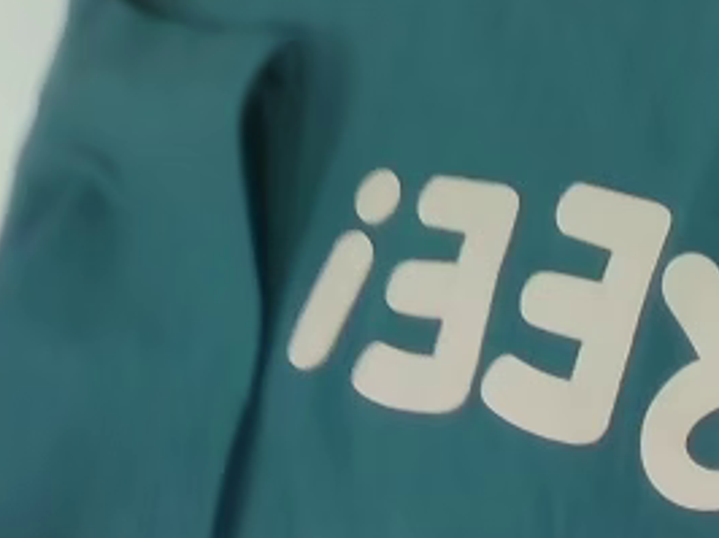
Q: When you look at this photo, can you tell me which of the two, the spot at [633, 82] or the spot at [125, 290], is positioned farther away from the camera that took it?
A: the spot at [125, 290]
Q: Depth reading at the spot at [209, 436]? No need to be exact.
A: 41 centimeters
Q: So how far away from us is the spot at [598, 131] in this picture? No need to be exact.
A: 36 centimeters
Q: What depth would a depth sensor at the camera report for the spot at [412, 74]? No need to be exact.
A: 40 centimeters
Q: What is the distance between the camera and the spot at [250, 477]? No need to be exact.
A: 40 centimeters
Q: How far does the camera sit from the spot at [398, 401]? No need to be exact.
A: 37 centimeters
